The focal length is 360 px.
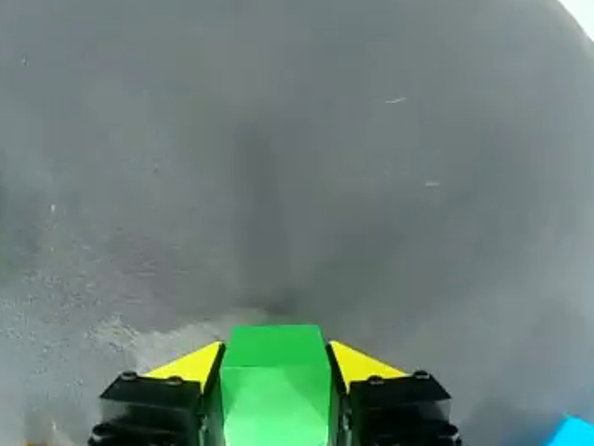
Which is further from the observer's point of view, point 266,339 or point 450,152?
point 450,152

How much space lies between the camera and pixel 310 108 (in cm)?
11.7

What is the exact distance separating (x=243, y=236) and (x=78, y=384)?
0.094 metres

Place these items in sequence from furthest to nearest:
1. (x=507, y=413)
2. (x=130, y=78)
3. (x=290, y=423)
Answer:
(x=507, y=413)
(x=130, y=78)
(x=290, y=423)

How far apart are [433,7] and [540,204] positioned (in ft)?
0.308

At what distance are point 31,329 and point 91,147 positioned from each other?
3.13 inches

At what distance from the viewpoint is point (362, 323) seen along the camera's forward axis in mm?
123

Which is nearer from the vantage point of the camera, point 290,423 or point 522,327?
point 290,423

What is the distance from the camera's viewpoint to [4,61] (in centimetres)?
10.4

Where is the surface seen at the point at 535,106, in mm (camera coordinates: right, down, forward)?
(105, -50, 124)

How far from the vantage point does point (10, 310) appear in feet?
0.361

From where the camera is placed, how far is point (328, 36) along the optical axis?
4.55 inches

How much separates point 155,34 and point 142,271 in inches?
3.41

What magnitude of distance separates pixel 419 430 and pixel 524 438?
0.139 m

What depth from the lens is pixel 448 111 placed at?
121mm

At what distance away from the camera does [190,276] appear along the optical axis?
0.382 ft

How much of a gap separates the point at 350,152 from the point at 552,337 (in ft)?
0.432

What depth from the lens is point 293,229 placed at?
11.9 cm

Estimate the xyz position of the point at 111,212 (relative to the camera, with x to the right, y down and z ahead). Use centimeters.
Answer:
(-6.5, -0.3, 11.3)

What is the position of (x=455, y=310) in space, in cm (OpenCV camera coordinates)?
(6.1, 3.4, 12.6)

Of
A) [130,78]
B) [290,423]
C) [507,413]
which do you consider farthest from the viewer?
[507,413]

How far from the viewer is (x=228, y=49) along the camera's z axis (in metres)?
0.113

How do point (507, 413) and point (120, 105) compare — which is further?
point (507, 413)
